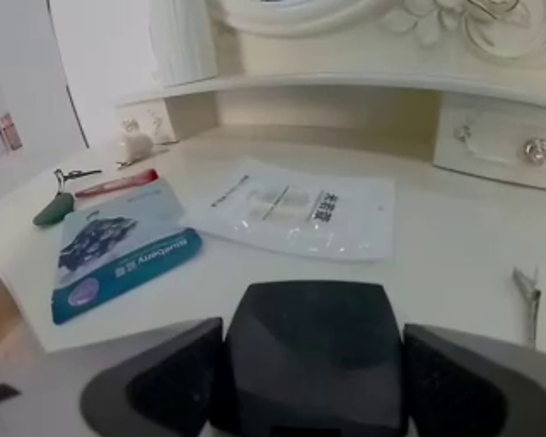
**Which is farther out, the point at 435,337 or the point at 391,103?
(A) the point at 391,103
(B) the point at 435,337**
A

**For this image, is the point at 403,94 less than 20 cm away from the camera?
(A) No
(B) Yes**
A

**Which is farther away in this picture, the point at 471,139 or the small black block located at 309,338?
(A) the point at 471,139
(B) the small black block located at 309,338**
A

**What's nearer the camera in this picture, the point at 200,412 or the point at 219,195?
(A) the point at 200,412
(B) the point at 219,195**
A

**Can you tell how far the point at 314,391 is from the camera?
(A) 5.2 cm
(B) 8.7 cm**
B

